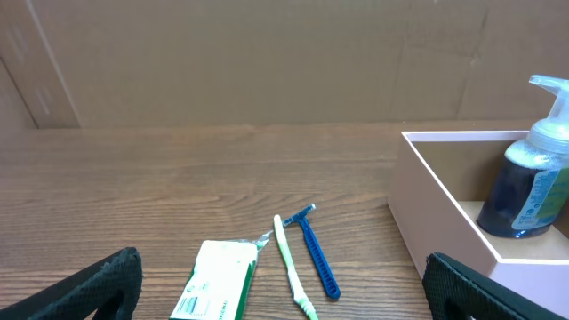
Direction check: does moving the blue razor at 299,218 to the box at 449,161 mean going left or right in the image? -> right
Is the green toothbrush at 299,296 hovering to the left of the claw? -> no
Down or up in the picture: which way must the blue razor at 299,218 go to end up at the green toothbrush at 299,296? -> down
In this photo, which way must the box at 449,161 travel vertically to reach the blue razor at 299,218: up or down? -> down
